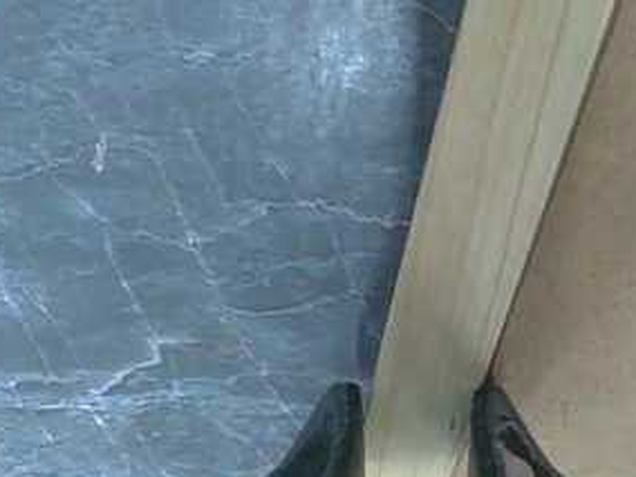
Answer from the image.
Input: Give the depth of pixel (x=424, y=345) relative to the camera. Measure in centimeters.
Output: It's about 13.6 centimeters away.
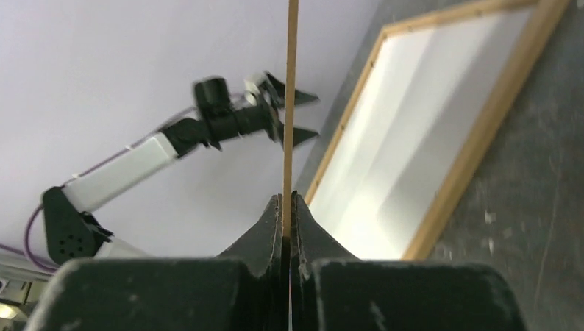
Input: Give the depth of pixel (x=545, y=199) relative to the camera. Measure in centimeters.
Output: It's about 24.5 centimeters away.
